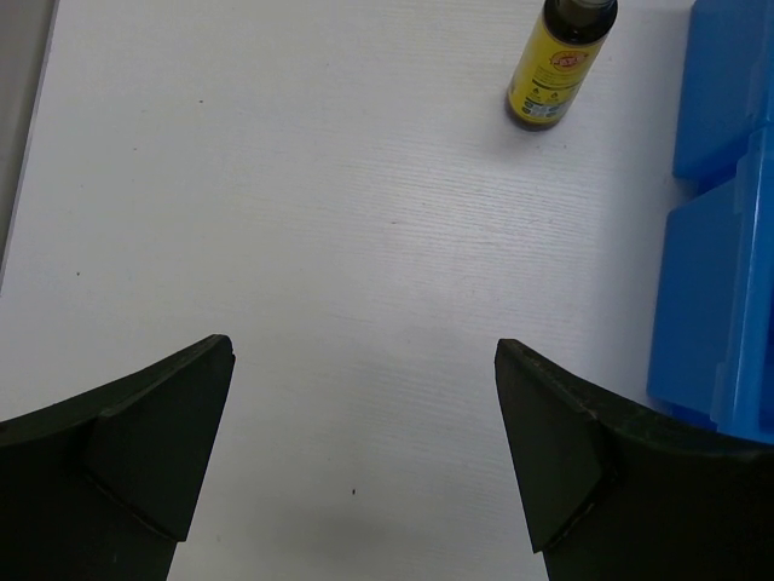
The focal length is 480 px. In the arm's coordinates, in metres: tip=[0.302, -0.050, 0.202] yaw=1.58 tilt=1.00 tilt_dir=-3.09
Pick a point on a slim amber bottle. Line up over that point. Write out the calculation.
Slim amber bottle: pixel (571, 30)
Going straight down, the gripper lands at: (389, 347)
Offset right in the picture ≈ 0.096 m
Offset up in the picture ≈ 0.158 m
Picture right, in the arm's axes = (cos(yaw), sin(yaw)) = (cos(1.58), sin(1.58)) = (-0.009, 1.000)
Picture up, in the arm's axes = (-sin(yaw), cos(yaw)) = (-1.000, -0.009)
Move = offset right * picture right + offset up * picture up = 0.096 * (-0.009, 1.000) + 0.158 * (-1.000, -0.009) = (-0.159, 0.095) m
Target = tip + move = (0.302, -0.050) + (-0.159, 0.095) = (0.143, 0.045) m
Length of the move = sqrt((-0.159)^2 + 0.095^2) = 0.185 m
Lined up before the move (within 0.02 m)? 0.185 >= 0.02, so no
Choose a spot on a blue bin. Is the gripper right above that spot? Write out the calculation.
Blue bin: pixel (714, 332)
Going straight down, the gripper lands at: (389, 347)
Offset right in the picture ≈ 0.173 m
Offset up in the picture ≈ 0.008 m
Picture right, in the arm's axes = (cos(yaw), sin(yaw)) = (cos(1.58), sin(1.58)) = (-0.009, 1.000)
Picture up, in the arm's axes = (-sin(yaw), cos(yaw)) = (-1.000, -0.009)
Move = offset right * picture right + offset up * picture up = 0.173 * (-0.009, 1.000) + 0.008 * (-1.000, -0.009) = (-0.010, 0.173) m
Target = tip + move = (0.302, -0.050) + (-0.010, 0.173) = (0.292, 0.123) m
Length of the move = sqrt((-0.010)^2 + 0.173^2) = 0.173 m
Lined up (within 0.02 m)? 0.173 >= 0.02, so no
